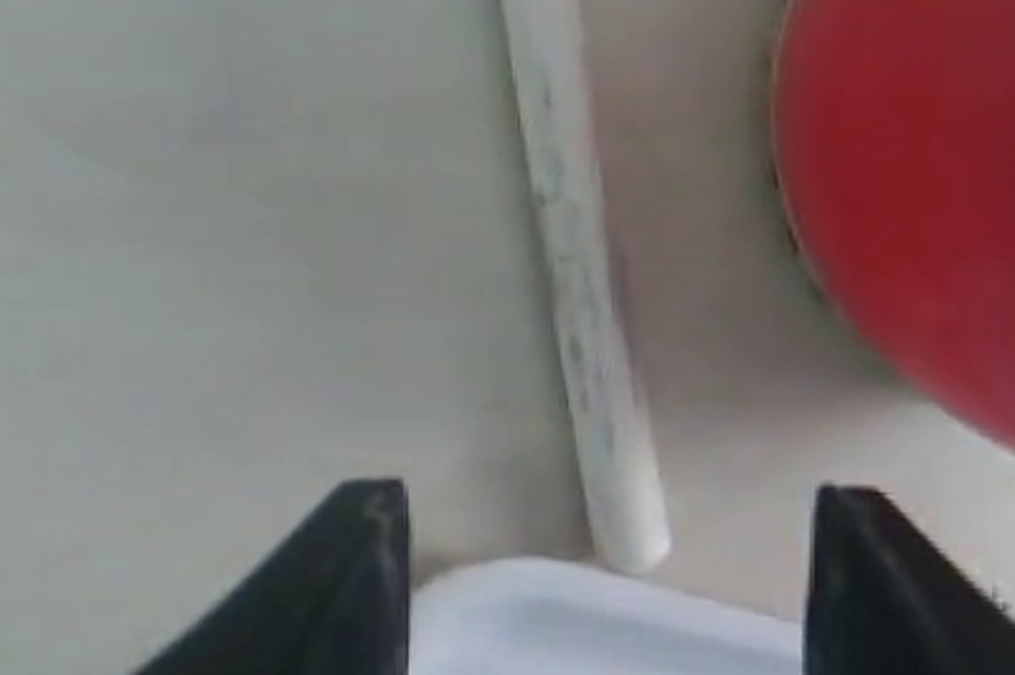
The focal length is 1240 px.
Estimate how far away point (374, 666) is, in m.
0.10
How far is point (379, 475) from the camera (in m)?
0.22
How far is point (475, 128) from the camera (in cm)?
22.6
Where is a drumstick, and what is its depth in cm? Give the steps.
Pixel: (612, 412)
Edge pixels: (523, 134), (593, 122)
Size in pixels = sqrt((593 - 523)^2 + (134 - 122)^2) = 71 px
Real size ≈ 1.4 cm
Depth = focal length * real size / size in pixels = 1240 * 1.4 / 71 = 24.5 cm
